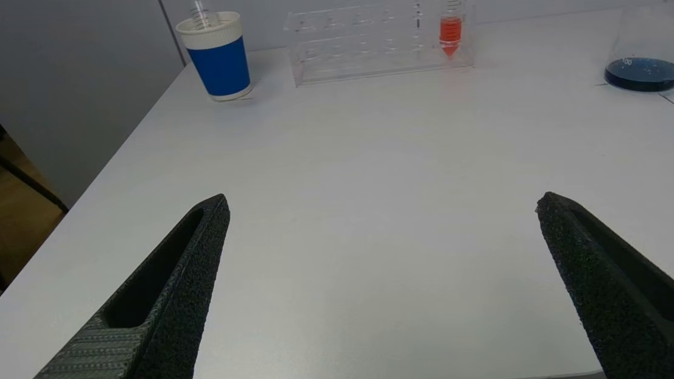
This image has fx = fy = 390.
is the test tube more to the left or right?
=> right
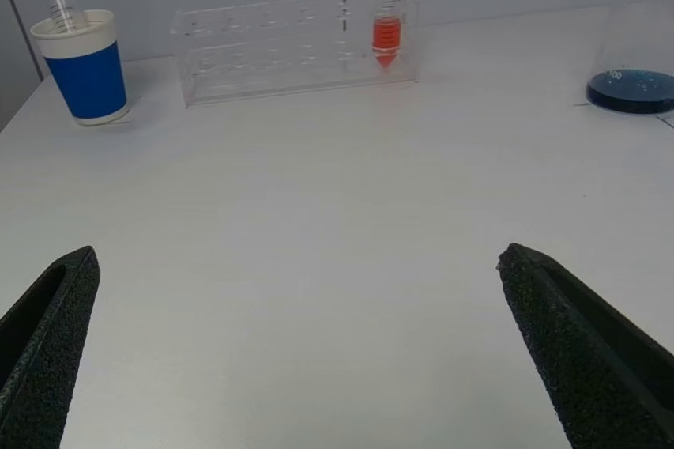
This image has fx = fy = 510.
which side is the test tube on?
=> left
